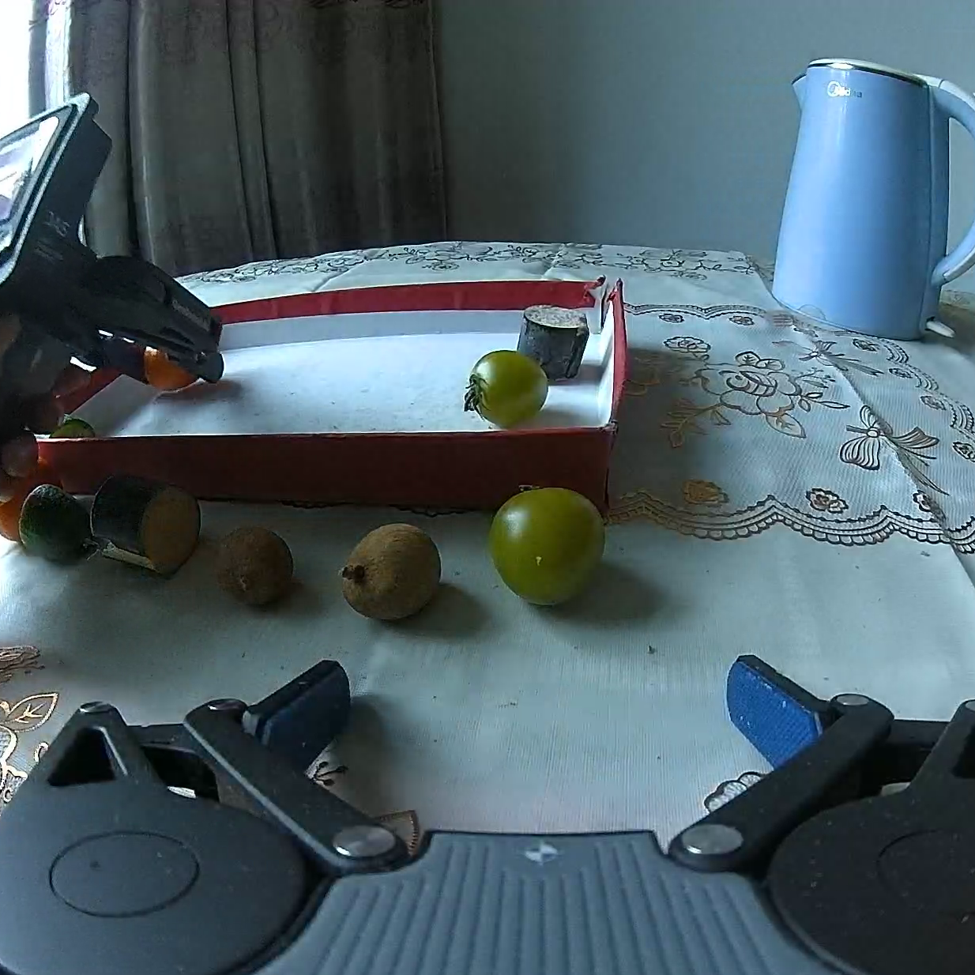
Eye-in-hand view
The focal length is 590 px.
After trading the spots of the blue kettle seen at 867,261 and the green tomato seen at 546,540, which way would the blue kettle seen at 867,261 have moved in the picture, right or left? Left.
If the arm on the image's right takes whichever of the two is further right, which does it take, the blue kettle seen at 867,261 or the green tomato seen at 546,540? The blue kettle.
